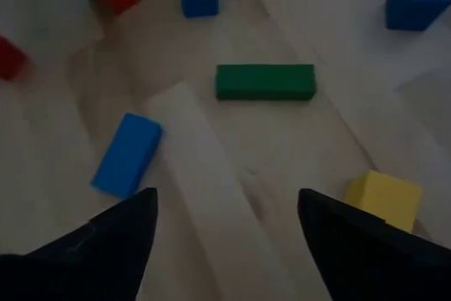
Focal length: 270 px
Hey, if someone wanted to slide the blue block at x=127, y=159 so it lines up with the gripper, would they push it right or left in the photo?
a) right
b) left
a
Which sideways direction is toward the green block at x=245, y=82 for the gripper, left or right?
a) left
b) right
b
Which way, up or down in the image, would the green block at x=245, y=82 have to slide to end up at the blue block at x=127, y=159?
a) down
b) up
a
